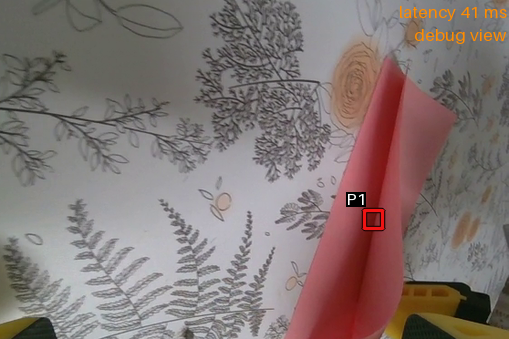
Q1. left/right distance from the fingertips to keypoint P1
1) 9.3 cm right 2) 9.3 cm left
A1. 1

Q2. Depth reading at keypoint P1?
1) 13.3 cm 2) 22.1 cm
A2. 2

